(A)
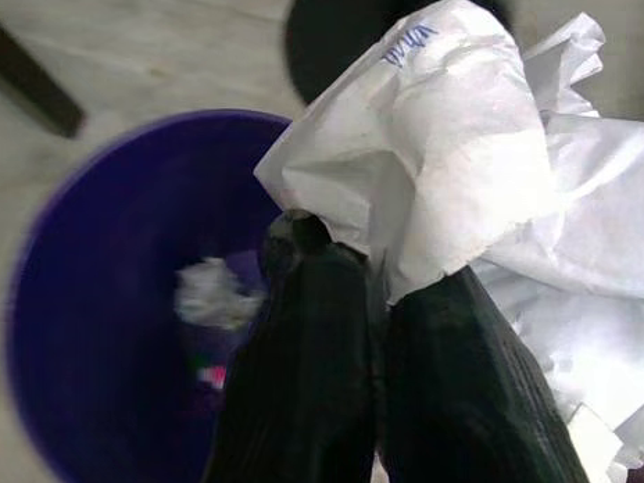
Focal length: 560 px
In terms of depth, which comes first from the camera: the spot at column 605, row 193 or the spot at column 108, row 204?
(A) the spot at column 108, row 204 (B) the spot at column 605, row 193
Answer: B
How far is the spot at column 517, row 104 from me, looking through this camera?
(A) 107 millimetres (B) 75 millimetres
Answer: B
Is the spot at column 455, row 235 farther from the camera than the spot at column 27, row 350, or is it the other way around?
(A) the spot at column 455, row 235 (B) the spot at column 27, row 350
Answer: B
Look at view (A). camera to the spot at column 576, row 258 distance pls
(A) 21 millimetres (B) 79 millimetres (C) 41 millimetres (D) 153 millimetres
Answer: B
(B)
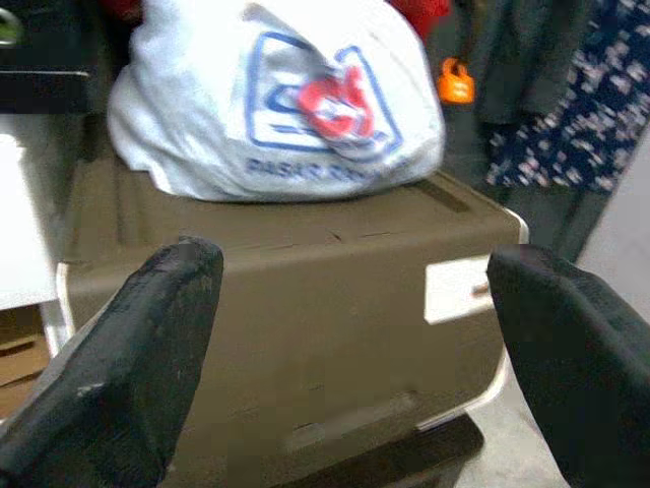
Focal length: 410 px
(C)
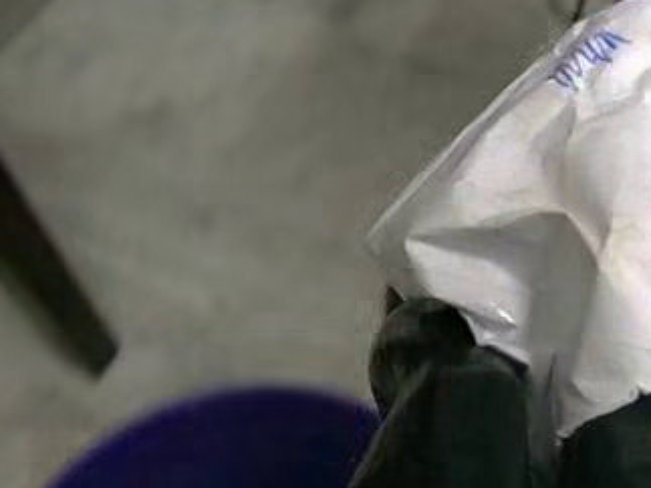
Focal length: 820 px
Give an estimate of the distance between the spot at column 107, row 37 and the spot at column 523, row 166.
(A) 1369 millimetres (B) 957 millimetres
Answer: B
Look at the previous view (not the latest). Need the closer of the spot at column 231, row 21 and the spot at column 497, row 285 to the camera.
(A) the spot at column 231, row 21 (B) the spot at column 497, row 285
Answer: B
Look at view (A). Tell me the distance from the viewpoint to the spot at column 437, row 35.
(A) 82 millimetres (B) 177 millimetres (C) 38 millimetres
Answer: A
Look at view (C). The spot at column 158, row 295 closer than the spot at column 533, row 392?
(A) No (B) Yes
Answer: A
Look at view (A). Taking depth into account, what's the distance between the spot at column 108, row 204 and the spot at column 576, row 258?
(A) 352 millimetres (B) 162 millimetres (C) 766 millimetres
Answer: A
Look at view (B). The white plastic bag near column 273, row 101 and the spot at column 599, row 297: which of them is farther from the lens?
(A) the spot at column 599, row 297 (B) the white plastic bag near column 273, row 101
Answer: B
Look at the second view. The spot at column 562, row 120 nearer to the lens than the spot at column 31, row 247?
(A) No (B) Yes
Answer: A
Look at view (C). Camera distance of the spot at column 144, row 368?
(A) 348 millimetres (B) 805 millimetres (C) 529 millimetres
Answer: B
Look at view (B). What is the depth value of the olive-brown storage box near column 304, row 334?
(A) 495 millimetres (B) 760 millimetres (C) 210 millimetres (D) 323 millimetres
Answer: D
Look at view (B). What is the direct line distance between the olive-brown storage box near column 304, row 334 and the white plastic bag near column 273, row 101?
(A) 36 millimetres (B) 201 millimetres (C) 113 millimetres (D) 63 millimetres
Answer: B
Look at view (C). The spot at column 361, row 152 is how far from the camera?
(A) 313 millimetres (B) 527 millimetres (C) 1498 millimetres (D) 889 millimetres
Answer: D
